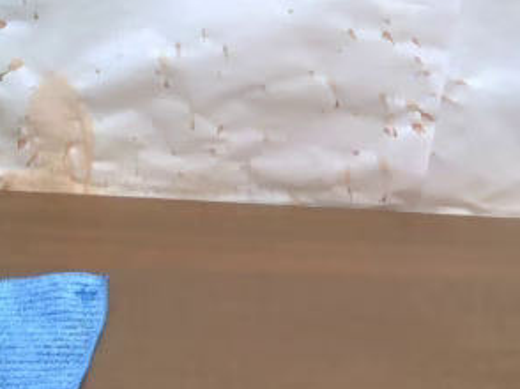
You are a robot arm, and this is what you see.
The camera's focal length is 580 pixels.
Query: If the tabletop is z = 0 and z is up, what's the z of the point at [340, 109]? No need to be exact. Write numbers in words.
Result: eleven centimetres
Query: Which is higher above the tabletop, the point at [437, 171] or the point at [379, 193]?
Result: the point at [437, 171]
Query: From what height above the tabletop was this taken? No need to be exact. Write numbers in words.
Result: twenty-five centimetres
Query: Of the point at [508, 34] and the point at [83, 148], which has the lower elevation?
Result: the point at [83, 148]
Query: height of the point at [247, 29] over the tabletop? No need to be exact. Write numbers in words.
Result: seventeen centimetres
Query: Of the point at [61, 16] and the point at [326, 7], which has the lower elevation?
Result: the point at [61, 16]
